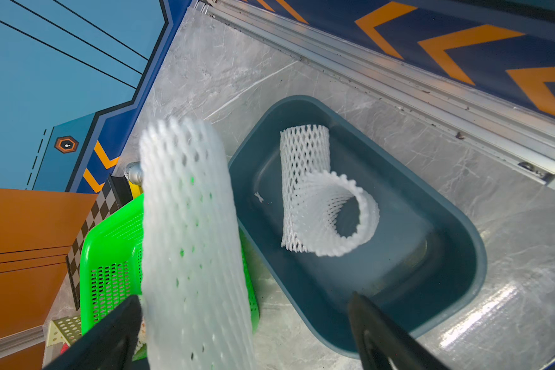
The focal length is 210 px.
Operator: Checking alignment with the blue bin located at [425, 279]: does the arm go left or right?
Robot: Right
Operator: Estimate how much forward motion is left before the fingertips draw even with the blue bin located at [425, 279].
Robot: About 3.6 inches
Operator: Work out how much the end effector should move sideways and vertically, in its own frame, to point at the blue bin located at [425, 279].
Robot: 7.0 inches right; 3.4 inches down
